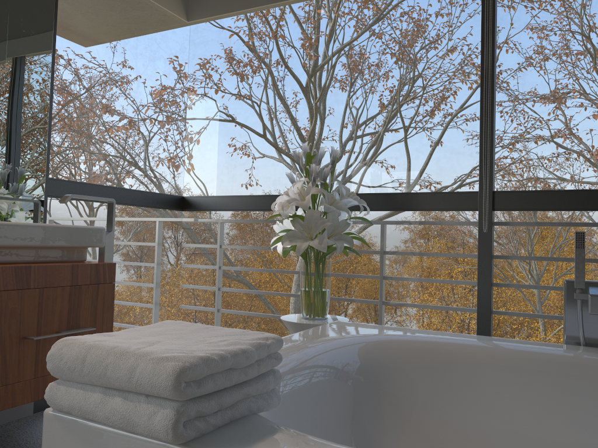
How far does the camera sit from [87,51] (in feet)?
16.2

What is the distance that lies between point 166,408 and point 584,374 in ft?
4.25

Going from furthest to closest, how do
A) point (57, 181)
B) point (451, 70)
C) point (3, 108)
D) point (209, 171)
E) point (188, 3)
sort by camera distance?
1. point (209, 171)
2. point (451, 70)
3. point (188, 3)
4. point (57, 181)
5. point (3, 108)

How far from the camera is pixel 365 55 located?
59.2 ft

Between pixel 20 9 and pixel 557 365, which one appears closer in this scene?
pixel 557 365

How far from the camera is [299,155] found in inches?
90.4

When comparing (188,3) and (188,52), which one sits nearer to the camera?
(188,3)

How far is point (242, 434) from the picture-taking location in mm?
832

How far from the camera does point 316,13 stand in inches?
582

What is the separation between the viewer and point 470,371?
166cm

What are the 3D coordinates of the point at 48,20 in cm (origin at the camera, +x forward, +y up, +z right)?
(238, 91, -115)

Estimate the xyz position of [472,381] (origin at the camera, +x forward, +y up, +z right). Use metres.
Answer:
(1.65, -0.52, 0.55)

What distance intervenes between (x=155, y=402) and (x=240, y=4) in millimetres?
2769

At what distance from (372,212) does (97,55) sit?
3095 millimetres

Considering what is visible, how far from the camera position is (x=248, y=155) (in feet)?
66.7

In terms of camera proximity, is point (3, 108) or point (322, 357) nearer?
point (322, 357)

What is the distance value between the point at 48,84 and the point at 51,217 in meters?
5.72

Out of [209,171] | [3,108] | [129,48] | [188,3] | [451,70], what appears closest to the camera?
[3,108]

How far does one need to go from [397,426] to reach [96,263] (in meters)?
1.29

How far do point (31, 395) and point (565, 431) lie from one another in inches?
68.3

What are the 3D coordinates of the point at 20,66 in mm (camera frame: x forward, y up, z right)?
(2264, 668, -1217)

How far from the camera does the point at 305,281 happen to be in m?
2.26

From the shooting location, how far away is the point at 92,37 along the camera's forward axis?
8.10 m
